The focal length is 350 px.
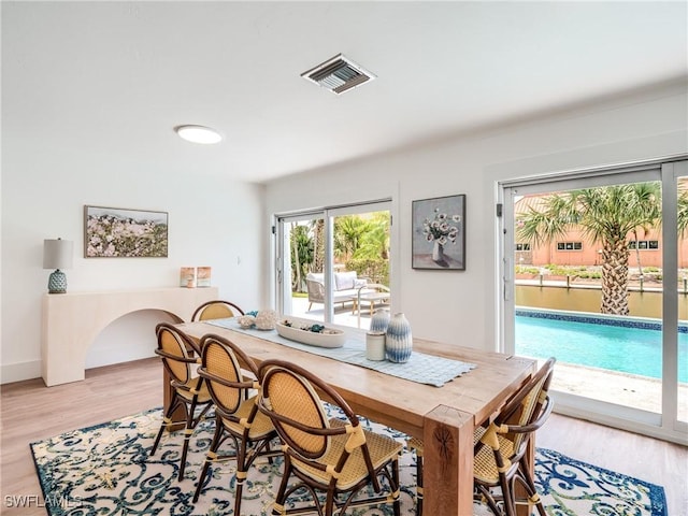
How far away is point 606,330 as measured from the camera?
8.97 ft

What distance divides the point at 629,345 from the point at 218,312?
3339 mm

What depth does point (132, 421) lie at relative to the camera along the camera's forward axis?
2621 mm

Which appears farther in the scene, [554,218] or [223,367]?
[554,218]

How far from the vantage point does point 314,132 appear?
10.3ft

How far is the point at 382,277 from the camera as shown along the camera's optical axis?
13.2ft

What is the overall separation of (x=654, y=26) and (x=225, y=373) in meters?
2.66

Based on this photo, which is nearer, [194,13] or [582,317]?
[194,13]

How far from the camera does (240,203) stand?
5195 millimetres

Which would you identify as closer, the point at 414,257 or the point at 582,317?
the point at 582,317

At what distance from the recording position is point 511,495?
4.32 feet

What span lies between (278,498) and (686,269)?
2885 mm

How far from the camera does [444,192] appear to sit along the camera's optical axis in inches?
133

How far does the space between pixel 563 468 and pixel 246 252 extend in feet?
14.6

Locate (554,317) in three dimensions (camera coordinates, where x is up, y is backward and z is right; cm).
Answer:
(-51, -299, 181)

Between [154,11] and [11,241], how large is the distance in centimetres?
310

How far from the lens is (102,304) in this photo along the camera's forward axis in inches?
140

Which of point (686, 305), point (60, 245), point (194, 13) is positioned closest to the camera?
point (194, 13)

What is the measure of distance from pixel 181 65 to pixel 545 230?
2966 mm

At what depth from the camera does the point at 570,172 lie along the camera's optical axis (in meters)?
2.71

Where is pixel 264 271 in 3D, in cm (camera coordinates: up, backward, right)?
(-21, -549, -125)

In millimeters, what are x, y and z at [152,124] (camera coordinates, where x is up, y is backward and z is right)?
(1128, -2938, -1617)

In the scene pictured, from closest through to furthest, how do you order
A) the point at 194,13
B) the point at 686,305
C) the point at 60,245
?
the point at 194,13
the point at 686,305
the point at 60,245
